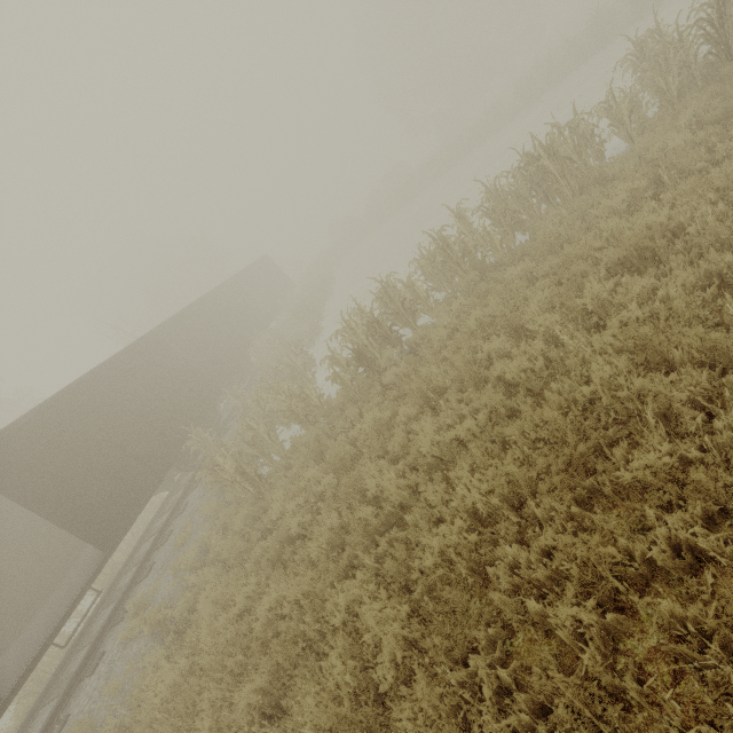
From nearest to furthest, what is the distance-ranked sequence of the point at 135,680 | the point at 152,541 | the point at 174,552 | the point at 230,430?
the point at 135,680, the point at 174,552, the point at 152,541, the point at 230,430

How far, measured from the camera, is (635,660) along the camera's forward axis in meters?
2.75

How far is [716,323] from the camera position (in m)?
4.03

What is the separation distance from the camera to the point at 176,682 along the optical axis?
570 centimetres

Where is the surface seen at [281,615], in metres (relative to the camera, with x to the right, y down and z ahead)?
(-1.26, 3.67, 5.40)

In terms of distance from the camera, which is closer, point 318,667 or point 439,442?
point 318,667

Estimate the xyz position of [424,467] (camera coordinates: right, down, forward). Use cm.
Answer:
(88, 153, 555)

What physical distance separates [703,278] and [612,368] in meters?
1.70

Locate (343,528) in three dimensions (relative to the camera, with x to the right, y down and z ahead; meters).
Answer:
(-0.40, 2.77, 6.25)

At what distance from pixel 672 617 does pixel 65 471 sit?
11.6 metres

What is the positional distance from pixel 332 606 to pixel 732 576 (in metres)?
3.92

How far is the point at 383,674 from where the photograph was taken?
3684 millimetres

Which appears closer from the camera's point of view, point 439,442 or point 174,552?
point 439,442

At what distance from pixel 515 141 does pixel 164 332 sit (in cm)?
2179

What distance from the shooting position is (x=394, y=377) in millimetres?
7953

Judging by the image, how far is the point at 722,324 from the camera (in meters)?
3.99

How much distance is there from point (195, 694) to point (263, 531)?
2855 millimetres

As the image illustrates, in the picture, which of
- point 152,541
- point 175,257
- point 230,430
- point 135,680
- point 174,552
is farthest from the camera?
point 175,257

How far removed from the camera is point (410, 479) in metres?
5.61

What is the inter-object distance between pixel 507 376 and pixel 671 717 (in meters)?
3.52

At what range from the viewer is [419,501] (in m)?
5.40

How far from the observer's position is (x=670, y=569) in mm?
2764

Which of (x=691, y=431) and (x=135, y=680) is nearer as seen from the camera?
(x=691, y=431)
